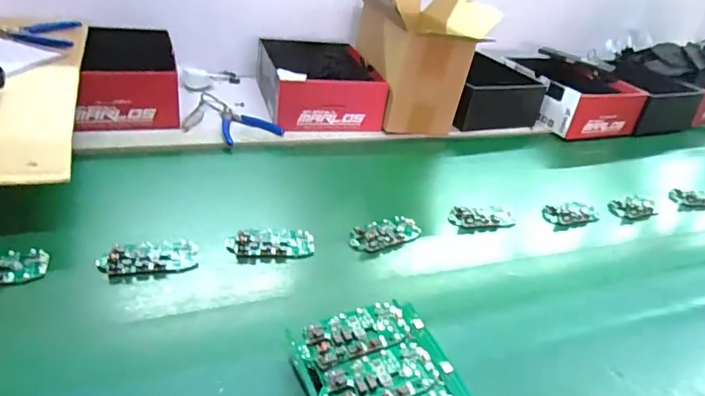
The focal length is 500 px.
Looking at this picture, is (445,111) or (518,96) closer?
(445,111)

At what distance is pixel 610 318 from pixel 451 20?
0.552 m

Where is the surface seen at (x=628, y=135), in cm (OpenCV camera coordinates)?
(54.5, -12.4, 99.2)

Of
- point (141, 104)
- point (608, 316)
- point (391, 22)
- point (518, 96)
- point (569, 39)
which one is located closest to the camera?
point (608, 316)

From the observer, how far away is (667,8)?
4.089ft

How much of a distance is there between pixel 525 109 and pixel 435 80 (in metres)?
0.238

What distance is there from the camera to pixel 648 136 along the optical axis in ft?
3.357

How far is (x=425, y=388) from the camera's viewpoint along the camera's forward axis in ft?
1.301

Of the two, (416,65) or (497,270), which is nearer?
(497,270)

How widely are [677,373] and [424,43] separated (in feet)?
1.750

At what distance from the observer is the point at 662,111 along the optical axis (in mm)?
992

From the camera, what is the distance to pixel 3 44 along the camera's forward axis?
2.264 ft

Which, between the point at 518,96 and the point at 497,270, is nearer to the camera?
the point at 497,270

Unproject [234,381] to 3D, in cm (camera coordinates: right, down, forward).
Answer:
(-9.8, 15.3, 41.8)

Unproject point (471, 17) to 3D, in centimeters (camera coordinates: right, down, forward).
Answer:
(20.4, -31.0, 86.5)

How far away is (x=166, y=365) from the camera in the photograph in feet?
1.373

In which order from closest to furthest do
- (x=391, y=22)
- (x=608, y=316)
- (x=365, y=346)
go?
1. (x=365, y=346)
2. (x=608, y=316)
3. (x=391, y=22)

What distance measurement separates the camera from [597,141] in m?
0.987

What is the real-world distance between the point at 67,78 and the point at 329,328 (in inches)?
18.30

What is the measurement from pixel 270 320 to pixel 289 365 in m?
0.068

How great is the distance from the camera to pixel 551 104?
934 millimetres

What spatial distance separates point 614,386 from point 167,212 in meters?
0.546

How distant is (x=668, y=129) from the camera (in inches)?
40.47
